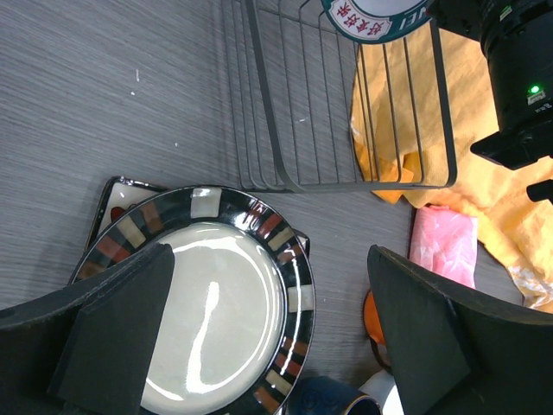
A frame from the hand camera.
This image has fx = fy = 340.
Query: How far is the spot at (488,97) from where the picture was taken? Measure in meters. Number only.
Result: 0.417
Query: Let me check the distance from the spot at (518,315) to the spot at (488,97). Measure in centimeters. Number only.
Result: 43.8
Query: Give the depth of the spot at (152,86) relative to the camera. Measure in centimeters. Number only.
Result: 30.2
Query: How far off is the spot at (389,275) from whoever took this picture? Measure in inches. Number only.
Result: 4.8
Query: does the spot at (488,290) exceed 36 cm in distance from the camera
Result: yes
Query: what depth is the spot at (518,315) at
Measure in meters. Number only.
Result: 0.070
